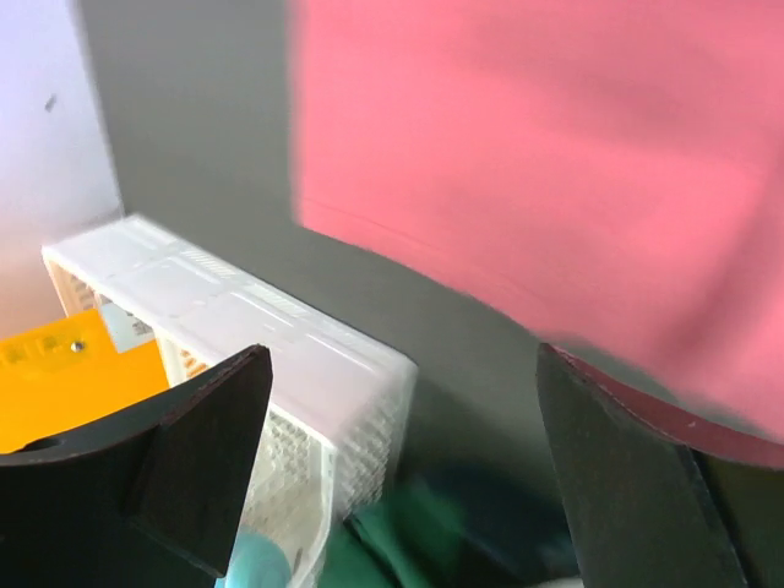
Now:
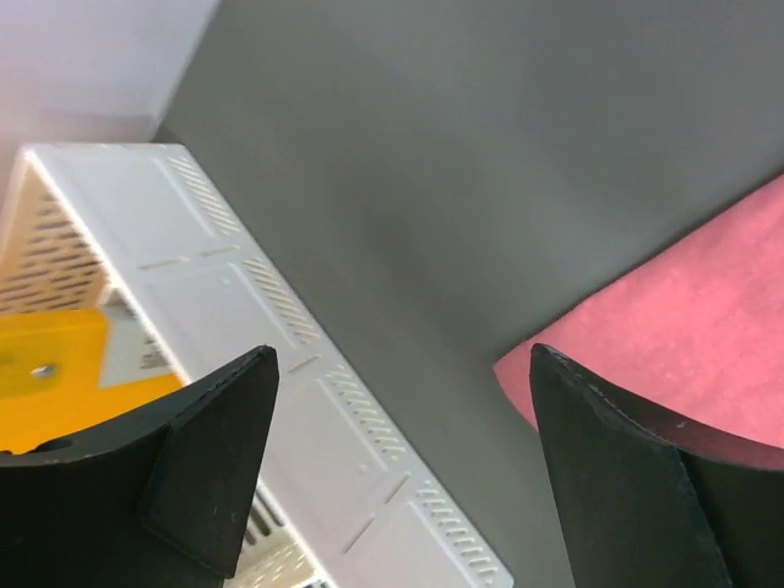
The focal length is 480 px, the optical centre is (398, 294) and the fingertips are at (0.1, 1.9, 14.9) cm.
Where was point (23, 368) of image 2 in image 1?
[64, 346]
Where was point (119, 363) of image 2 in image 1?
[120, 333]
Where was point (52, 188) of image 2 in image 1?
[57, 261]
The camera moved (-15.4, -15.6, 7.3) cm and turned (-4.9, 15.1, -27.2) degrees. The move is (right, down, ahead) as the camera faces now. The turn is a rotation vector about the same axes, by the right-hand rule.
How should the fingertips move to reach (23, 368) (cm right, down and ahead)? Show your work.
In image 1: (64, 346)
Lens distortion: small
Without the rotation = (64, 346) rotated by (4.9, -15.1, 27.2) degrees = (-144, 76)
Parallax in y = 76 - 368 = -292 px
Pixels from centre = 76 - 294 = -218 px
Depth = (focal length × move down - pixels from centre × move ahead) / parallax = (480 × (-15.6) - (-218) × 7.3) / (-292) = (-7488 - (-1591.4)) / (-292) = -5896.6 / (-292) = 20.2 cm
Right of the camera ≈ -16.0 cm
Down from the camera ≈ 3.1 cm
Offset = (right, down, depth) - fingertips = (-16.0, 3.1, 20.2) - (0.1, 1.9, 14.9) = (-16.1, 1.2, 5.3) cm
Would the fingertips close on that exact spot? no
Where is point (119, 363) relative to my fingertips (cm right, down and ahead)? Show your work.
In image 1: (120, 333)
Lens distortion: small
Without the rotation = (120, 333) rotated by (4.9, -15.1, 27.2) degrees = (-56, 101)
Parallax in y = 101 - 363 = -262 px
Pixels from centre = 101 - 294 = -193 px
Depth = (focal length × move down - pixels from centre × move ahead) / parallax = (480 × (-15.6) - (-193) × 7.3) / (-262) = (-7488 - (-1408.9)) / (-262) = -6079.1 / (-262) = 23.2 cm
Right of the camera = (x - centre x) × depth / focal length = (119 - 398) × 23.2 / 480 = -13.5 cm
Down from the camera = (y - centre y) × depth / focal length = (363 - 294) × 23.2 / 480 = 3.3 cm
Offset = (right, down, depth) - fingertips = (-13.5, 3.3, 23.2) - (0.1, 1.9, 14.9) = (-13.6, 1.4, 8.3) cm
Would the fingertips close on that exact spot? no
